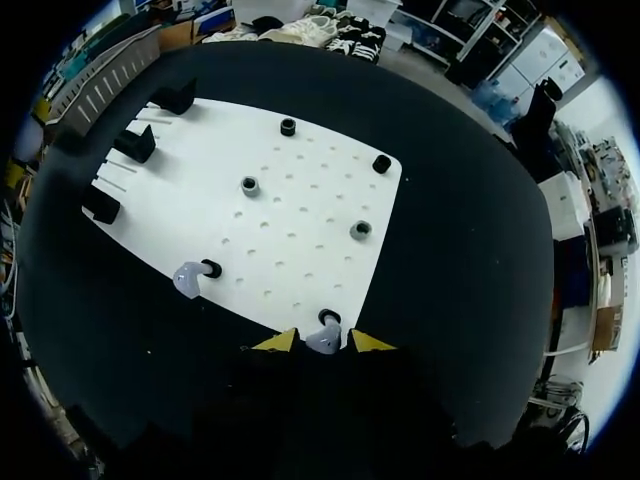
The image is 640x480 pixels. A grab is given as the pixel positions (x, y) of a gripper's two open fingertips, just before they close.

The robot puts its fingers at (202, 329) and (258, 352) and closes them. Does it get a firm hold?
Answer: No

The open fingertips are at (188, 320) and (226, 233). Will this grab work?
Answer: Yes

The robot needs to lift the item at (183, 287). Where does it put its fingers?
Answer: [[190, 315], [220, 238]]

